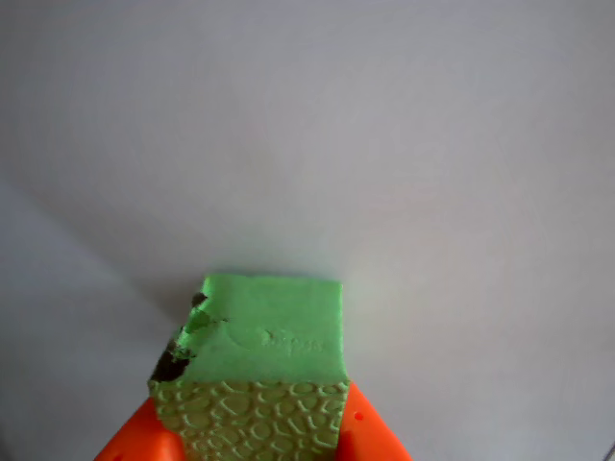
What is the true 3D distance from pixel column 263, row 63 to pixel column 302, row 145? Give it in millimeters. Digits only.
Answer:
24
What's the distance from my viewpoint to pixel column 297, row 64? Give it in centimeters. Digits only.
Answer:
9.2
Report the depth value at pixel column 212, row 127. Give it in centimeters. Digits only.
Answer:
10.0
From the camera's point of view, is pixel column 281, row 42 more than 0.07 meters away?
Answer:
yes
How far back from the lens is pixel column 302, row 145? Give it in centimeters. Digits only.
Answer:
10.1
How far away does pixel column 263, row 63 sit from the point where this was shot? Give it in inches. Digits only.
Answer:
3.6
